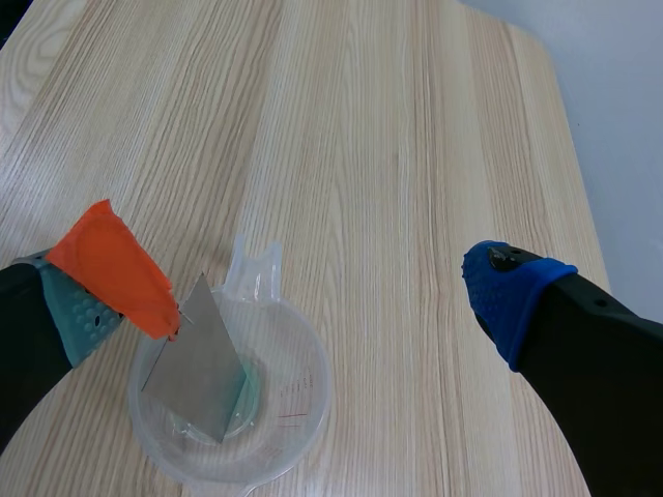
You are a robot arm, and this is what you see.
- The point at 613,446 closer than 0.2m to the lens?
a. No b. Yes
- b
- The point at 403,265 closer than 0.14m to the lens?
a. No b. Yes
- a
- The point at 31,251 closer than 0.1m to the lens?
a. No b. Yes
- a
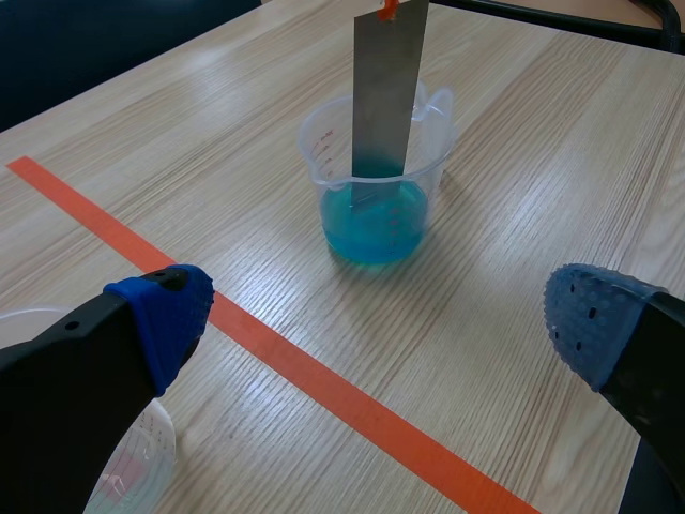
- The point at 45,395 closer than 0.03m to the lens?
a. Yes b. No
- b
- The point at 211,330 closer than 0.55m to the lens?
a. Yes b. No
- a
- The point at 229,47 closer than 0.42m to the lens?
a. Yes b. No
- b
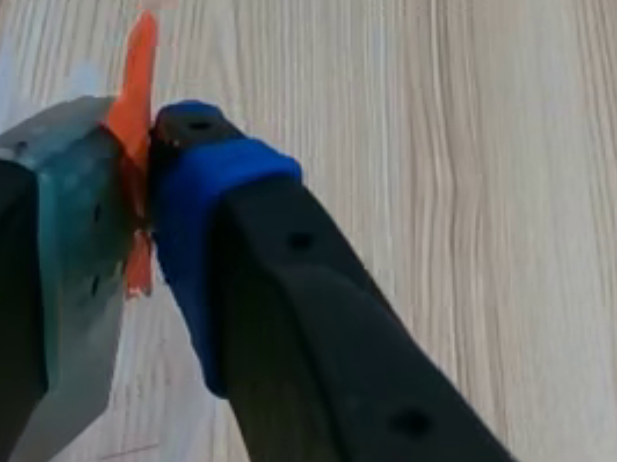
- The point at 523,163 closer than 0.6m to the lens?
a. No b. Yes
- b
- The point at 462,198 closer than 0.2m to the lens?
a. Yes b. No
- b
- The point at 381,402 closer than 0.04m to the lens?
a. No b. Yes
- a
